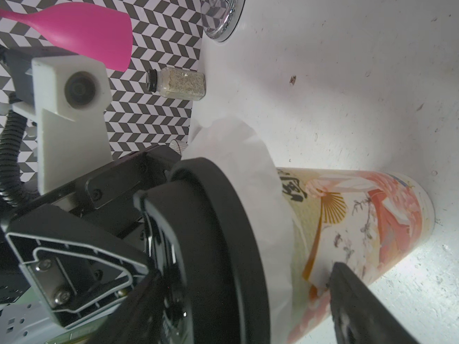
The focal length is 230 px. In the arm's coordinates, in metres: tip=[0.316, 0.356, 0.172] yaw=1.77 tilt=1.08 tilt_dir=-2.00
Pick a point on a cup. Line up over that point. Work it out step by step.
Cup: at (364, 215)
Where the gripper would land: (226, 276)
Offset right in the image ≈ 0.021 m
Offset up in the image ≈ 0.020 m
Image right, in the arm's axes = (cos(yaw), sin(yaw)) = (cos(1.77), sin(1.77)) = (-0.198, 0.980)
Image up, in the arm's axes = (-sin(yaw), cos(yaw)) = (-0.980, -0.198)
Move = offset right × image right + offset up × image up = 0.021 × (-0.198, 0.980) + 0.020 × (-0.980, -0.198) = (-0.024, 0.017) m
Target = tip + move = (0.316, 0.356) + (-0.024, 0.017) = (0.292, 0.373) m
Distance to move = √((-0.024)² + 0.017²) = 0.029 m
Lined up already (within 0.02 m)? 0.029 ≥ 0.02, so no
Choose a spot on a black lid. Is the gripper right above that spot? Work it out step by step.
Black lid: at (154, 78)
Where the gripper would land: (226, 276)
Offset right in the image ≈ -0.368 m
Offset up in the image ≈ 0.194 m
Image right, in the arm's axes = (cos(yaw), sin(yaw)) = (cos(1.77), sin(1.77)) = (-0.198, 0.980)
Image up, in the arm's axes = (-sin(yaw), cos(yaw)) = (-0.980, -0.198)
Move = offset right × image right + offset up × image up = -0.368 × (-0.198, 0.980) + 0.194 × (-0.980, -0.198) = (-0.117, -0.399) m
Target = tip + move = (0.316, 0.356) + (-0.117, -0.399) = (0.199, -0.043) m
Distance to move = √((-0.117)² + (-0.399)²) = 0.416 m
Lined up (within 0.02 m)? 0.416 ≥ 0.02, so no
